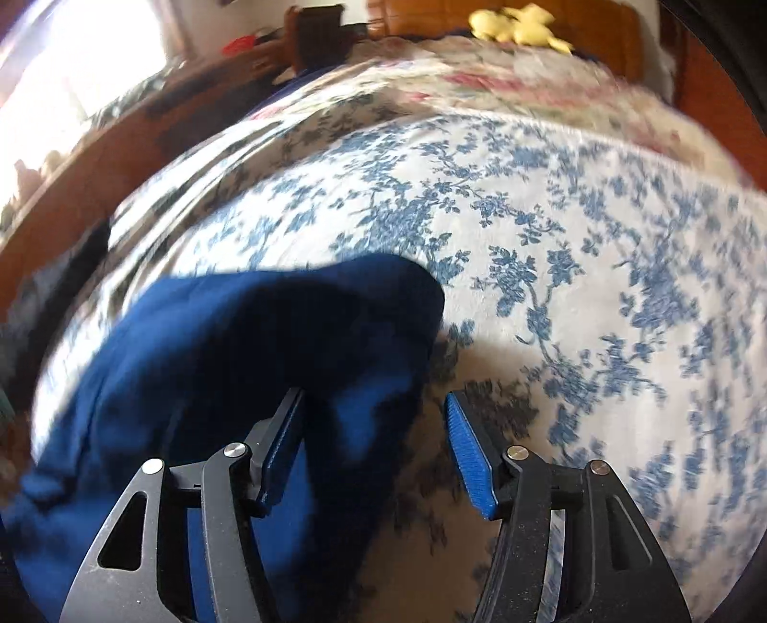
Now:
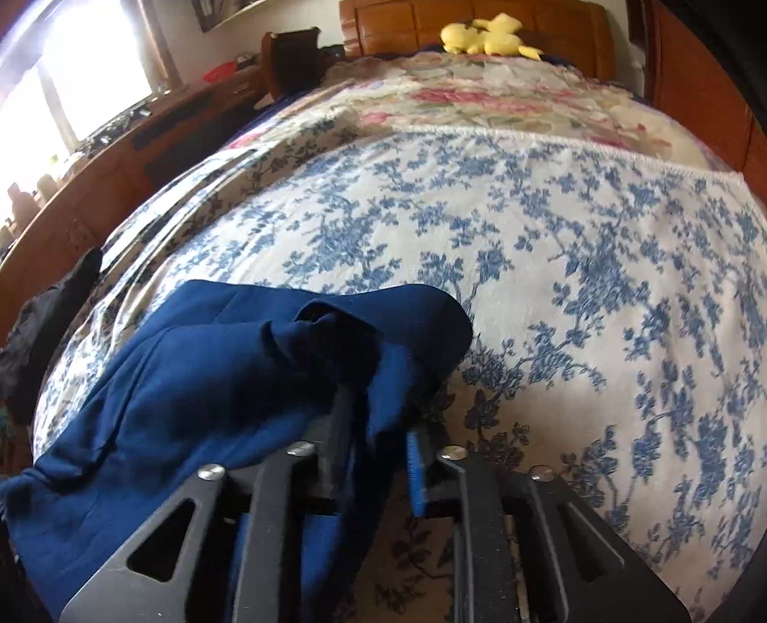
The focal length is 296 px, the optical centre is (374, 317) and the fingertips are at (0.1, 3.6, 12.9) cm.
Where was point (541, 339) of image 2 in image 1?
[613, 351]
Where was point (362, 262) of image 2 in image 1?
[425, 251]
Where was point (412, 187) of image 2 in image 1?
[466, 172]
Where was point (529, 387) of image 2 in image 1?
[604, 401]
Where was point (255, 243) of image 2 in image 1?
[291, 221]
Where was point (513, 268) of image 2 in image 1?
[583, 273]
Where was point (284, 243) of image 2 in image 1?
[328, 222]
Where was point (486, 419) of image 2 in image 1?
[567, 434]
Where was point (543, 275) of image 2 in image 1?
[609, 283]
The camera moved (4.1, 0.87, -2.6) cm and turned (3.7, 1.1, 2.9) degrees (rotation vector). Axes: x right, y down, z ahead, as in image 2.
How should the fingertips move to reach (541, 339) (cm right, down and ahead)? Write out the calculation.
Same point in image 1: (613, 351)
Lens distortion: too large to triangulate
Depth by eye ~ 16.5 cm
Right of the camera ~ 10.5 cm
Down from the camera ~ 1.4 cm
Offset = (right, down, depth) - fingertips = (10.5, 1.4, 16.5) - (0.1, 3.6, 12.9) = (10.4, -2.2, 3.6) cm
Would closing now pinch that exact spot? no
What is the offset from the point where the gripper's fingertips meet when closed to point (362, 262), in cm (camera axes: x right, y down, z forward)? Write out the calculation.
Same point in image 1: (425, 251)
Lens distortion: small
With the camera's turn undone = (425, 251) rotated by (-3.7, -1.1, -2.9) degrees = (416, 269)
Shift in x = 416 - 362 = 54 px
Pixels from centre = 416 - 374 = 42 px
Depth = (focal length * move right - pixels from centre * move ahead) / shift = (296 * 4.1 - 42 * (-2.6)) / 54 = (1213.6 - (-109.2)) / 54 = 1322.8 / 54 = 24.5 cm
Right of the camera = (x - centre x) * depth / focal length = (362 - 374) * 24.5 / 296 = -1.0 cm
Down from the camera = (y - centre y) * depth / focal length = (262 - 317) * 24.5 / 296 = -4.6 cm
Offset = (right, down, depth) - fingertips = (-1.0, -4.6, 24.5) - (0.1, 3.6, 12.9) = (-1.1, -8.2, 11.6) cm
Would closing now pinch that exact spot? no
